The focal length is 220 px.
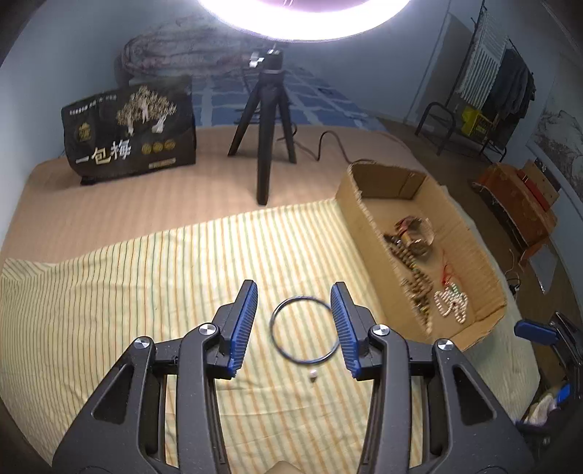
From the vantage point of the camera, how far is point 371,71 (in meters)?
1.386

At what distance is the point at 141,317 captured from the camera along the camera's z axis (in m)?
0.174

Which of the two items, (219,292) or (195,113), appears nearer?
(219,292)

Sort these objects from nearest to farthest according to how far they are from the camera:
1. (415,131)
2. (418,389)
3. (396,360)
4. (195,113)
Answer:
(396,360), (418,389), (195,113), (415,131)

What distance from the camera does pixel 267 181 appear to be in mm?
302

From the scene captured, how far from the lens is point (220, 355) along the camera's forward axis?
6.8 cm

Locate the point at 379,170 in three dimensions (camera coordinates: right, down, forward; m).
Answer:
(0.129, -0.089, 0.307)

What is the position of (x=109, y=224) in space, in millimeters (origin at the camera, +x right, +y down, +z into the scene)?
(-249, -8, 232)

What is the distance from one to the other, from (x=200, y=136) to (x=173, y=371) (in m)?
0.434

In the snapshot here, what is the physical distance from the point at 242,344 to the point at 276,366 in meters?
0.122

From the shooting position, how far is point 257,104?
0.928 feet

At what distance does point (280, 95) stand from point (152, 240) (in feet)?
0.798

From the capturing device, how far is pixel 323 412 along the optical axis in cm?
15.1

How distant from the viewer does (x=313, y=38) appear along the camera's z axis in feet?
0.607

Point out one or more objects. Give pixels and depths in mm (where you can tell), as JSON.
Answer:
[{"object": "clothes rack", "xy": [499, 84]}, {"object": "striped bedsheet", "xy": [146, 292], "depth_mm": 191}, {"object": "bed", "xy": [109, 190], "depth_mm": 269}, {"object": "cardboard box", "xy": [470, 233], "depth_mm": 253}]

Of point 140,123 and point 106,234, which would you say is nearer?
point 106,234

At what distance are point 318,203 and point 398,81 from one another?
6.326 feet

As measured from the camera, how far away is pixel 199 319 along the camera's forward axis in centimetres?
18.8
